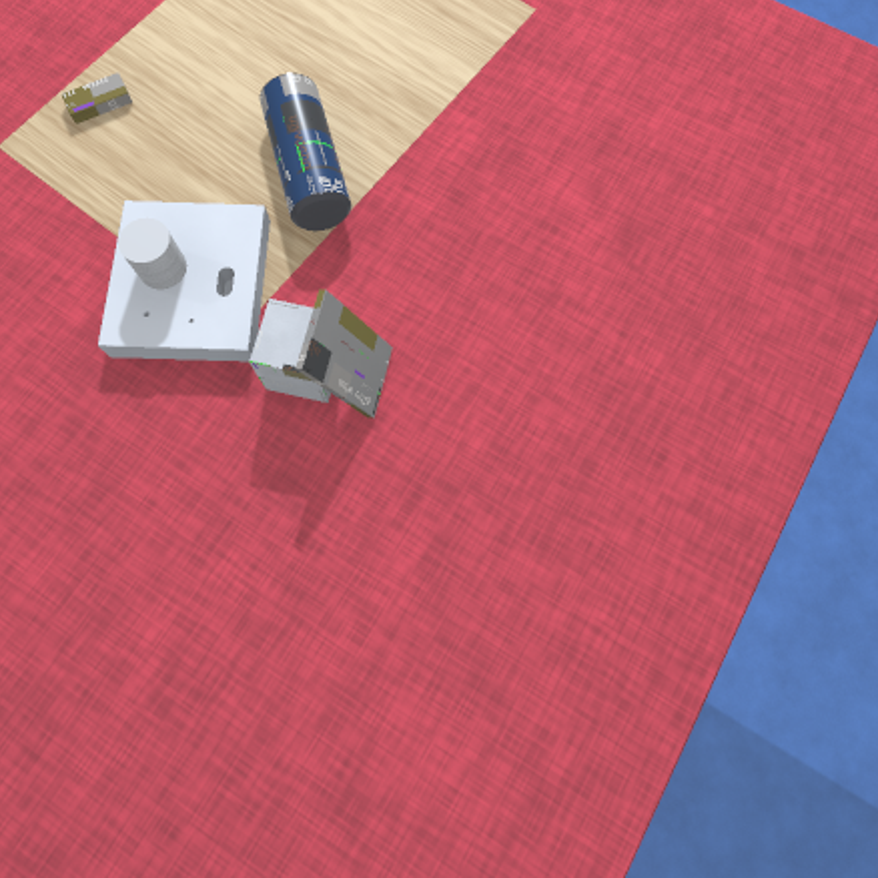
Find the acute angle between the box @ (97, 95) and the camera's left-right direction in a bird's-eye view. Roughly 27°
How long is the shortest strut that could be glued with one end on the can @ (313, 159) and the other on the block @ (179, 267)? Roughly 19 mm
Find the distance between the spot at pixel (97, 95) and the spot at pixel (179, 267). Roughly 219 mm
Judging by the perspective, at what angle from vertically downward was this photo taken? Roughly 15°
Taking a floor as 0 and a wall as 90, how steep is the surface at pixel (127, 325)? Roughly 0°
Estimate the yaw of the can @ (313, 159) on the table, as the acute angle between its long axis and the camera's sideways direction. Roughly 74°
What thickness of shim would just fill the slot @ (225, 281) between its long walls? Roughly 13 mm
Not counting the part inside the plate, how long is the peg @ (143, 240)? Roughly 45 mm
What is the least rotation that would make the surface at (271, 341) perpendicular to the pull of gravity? Roughly 0°
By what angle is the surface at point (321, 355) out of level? Roughly 61°
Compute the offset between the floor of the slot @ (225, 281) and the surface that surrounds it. Roughly 22 mm
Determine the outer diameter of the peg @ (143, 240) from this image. Roughly 39 mm
